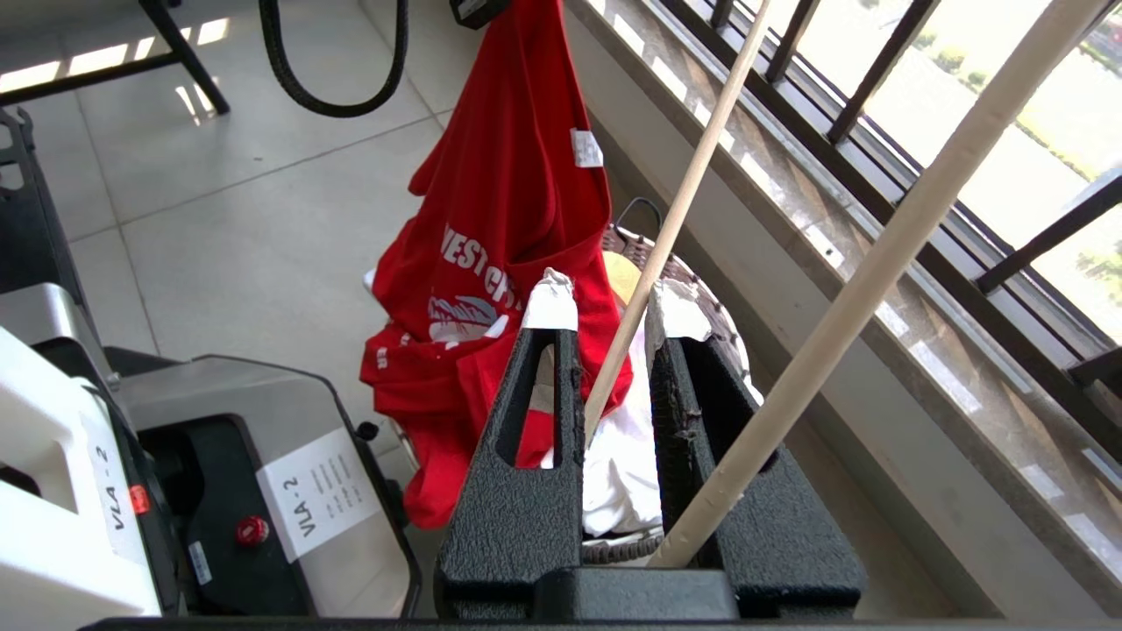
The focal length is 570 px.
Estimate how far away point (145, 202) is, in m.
1.050
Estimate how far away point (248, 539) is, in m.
0.555
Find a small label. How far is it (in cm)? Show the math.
Pixel: (200, 563)
Opposite edges: (193, 543), (206, 583)
Size in pixels = √((206 - 193)² + (583 - 543)²) = 42 px
True size ≈ 4.1 cm
Depth = focal length × true size / size in pixels = 570 × 4.1 / 42 = 55.6 cm
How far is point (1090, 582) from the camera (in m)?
0.597
